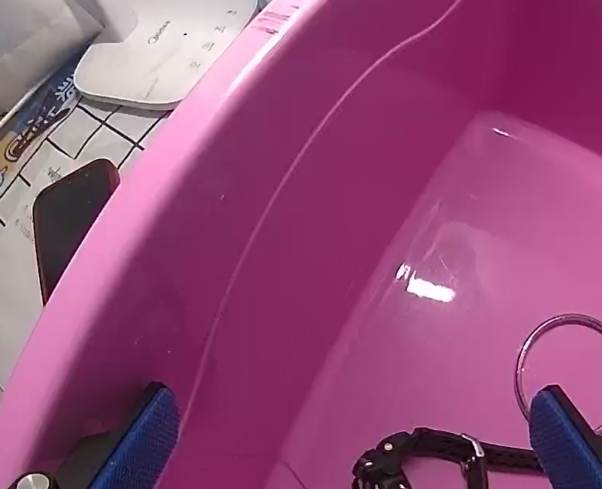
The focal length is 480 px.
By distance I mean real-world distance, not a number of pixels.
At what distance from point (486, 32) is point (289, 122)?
0.17m

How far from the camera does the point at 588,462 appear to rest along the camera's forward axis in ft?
0.23

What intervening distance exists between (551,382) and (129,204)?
233 mm

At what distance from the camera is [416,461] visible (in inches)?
8.90

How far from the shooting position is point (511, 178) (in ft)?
0.91

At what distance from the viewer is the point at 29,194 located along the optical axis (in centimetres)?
33.9

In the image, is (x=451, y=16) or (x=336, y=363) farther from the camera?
(x=336, y=363)

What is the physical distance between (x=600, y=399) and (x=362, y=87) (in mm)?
213

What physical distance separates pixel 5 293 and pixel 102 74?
188mm

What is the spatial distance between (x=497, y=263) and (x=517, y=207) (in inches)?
1.59

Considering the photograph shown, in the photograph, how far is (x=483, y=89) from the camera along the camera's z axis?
0.27m

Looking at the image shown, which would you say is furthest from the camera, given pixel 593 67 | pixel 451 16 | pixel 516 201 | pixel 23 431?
pixel 516 201

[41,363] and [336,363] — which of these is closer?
[41,363]

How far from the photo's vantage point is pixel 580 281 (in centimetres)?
24.5

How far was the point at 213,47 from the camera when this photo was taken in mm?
338

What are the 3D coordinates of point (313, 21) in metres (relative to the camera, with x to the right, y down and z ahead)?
(0.002, -0.057, 0.113)

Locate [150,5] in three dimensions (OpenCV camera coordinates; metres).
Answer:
(-0.138, -0.210, 0.371)

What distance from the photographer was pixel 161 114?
34.1 centimetres

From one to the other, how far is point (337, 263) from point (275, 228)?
0.07 meters

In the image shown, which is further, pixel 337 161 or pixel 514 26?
pixel 514 26

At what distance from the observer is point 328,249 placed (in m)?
0.19

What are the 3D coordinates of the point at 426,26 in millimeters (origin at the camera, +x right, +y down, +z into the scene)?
(48, -87, 171)

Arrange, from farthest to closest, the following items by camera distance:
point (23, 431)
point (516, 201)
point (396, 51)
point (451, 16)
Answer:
point (516, 201) > point (451, 16) > point (396, 51) > point (23, 431)
